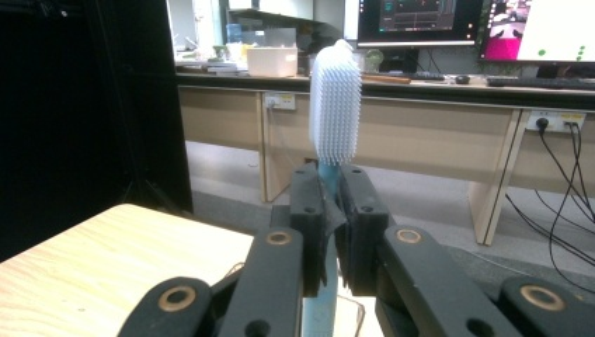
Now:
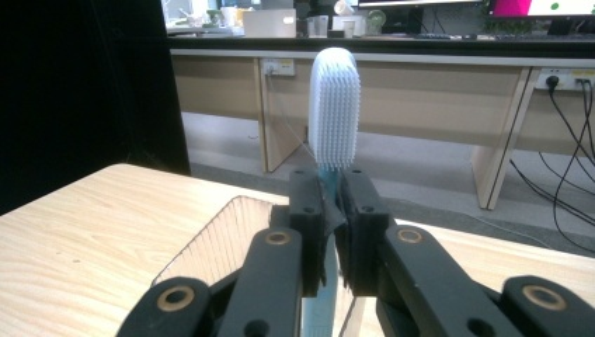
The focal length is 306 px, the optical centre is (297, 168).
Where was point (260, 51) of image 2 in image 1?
[262, 89]
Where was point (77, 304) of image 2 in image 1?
out of view
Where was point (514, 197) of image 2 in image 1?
[511, 232]
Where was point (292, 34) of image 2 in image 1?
[293, 70]
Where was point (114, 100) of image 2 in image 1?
[120, 131]
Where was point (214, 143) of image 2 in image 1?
[214, 171]
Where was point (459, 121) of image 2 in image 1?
[454, 158]
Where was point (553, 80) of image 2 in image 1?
[543, 122]
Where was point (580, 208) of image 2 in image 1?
[576, 245]
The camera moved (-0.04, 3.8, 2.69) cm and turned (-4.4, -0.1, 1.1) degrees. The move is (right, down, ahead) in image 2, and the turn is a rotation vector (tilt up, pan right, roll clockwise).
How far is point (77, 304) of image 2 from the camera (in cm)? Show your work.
Match in image 1: out of view, so can't triangulate
Depth by eye ≈ 28.5 cm
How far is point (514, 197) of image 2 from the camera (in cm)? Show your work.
Match in image 1: (511, 232)
Lens distortion: small
Without the rotation = (511, 232) rotated by (4.4, 0.1, -1.1) degrees = (510, 204)
Disparity in y = 204 − 197 = 7 px, too small to triangulate
Depth by eye ≈ 148.3 cm
